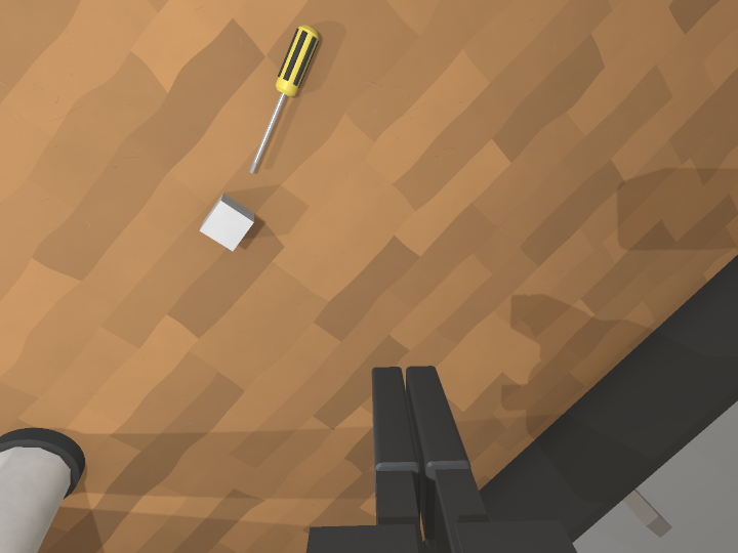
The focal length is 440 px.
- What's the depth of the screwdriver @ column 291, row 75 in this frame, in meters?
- Close to 0.363m.
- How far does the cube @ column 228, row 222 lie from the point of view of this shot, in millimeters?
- I'd say 382mm.
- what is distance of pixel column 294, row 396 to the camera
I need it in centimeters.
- 50.3cm, roughly.
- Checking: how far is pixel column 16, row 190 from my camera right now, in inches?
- It's roughly 14.4in from the lens.
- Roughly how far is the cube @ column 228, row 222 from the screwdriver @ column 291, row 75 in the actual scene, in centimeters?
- Roughly 13.4cm.
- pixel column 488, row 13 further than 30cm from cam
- Yes
